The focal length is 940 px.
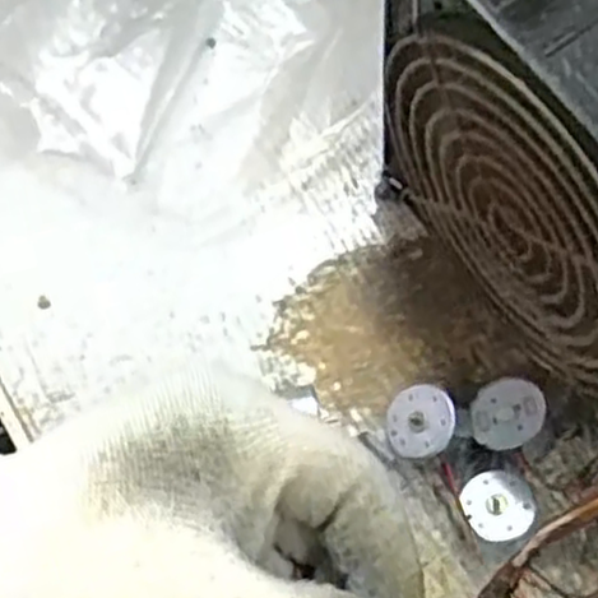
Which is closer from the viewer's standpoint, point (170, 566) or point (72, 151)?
point (170, 566)

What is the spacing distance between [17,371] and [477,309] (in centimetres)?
15.4

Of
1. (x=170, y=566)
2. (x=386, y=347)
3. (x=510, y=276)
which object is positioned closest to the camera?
(x=170, y=566)

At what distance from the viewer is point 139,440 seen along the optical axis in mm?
211

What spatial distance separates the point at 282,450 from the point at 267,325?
3.93 inches

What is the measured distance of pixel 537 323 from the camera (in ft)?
0.904

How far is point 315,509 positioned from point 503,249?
0.095 metres

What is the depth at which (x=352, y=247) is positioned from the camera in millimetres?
324

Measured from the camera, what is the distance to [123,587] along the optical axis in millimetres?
198

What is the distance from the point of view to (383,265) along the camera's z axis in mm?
319

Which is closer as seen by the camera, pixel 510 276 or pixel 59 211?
pixel 510 276

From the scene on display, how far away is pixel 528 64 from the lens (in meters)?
0.204

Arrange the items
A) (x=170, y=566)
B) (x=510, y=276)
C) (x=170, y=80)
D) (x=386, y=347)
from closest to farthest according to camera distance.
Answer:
1. (x=170, y=566)
2. (x=510, y=276)
3. (x=386, y=347)
4. (x=170, y=80)

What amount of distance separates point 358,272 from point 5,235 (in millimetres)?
122

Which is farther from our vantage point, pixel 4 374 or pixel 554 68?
pixel 4 374

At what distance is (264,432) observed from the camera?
8.65 inches

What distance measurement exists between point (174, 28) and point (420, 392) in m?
0.159

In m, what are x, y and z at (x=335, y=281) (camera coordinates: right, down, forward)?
(0.013, -0.006, 0.318)

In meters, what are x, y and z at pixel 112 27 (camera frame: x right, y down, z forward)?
(-0.064, -0.092, 0.338)

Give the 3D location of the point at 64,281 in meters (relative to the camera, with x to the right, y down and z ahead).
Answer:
(-0.079, -0.005, 0.322)

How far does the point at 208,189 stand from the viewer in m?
0.331

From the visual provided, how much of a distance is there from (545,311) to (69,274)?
15.8cm

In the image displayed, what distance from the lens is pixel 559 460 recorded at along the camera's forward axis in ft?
0.960
